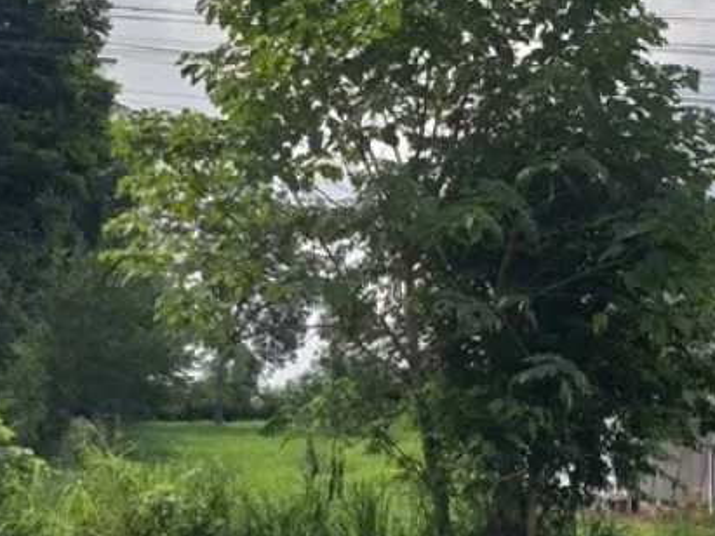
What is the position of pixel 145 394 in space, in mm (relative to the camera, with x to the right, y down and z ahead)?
(-4107, 2444, 26527)

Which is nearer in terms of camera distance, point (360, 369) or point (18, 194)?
point (360, 369)

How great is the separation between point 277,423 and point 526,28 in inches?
126

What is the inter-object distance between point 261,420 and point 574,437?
2.41 m

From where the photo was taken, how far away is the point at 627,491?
968 centimetres

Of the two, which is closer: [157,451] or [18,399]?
[157,451]

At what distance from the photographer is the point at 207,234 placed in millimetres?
9764

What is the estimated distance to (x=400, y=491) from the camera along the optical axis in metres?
9.73

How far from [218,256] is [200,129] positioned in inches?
35.5

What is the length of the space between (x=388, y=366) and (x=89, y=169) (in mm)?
13460

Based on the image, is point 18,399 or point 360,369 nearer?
point 360,369

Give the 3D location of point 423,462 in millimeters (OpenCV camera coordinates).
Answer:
(458, 1353, 9679)

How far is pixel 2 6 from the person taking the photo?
56.7 ft

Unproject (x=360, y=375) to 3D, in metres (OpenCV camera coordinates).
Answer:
(0.02, 0.74, 9.58)

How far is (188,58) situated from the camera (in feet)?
32.0

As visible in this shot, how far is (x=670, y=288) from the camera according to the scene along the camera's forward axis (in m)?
8.80

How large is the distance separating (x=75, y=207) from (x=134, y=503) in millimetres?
14985

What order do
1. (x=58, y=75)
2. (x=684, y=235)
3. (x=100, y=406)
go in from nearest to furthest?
(x=684, y=235), (x=58, y=75), (x=100, y=406)

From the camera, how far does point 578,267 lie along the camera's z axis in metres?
9.21

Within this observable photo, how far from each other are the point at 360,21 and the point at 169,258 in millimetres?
2168

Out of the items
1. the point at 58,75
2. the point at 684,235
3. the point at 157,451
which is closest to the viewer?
the point at 684,235

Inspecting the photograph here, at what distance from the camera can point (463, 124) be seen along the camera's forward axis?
9394 mm

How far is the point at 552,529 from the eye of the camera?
31.3 feet
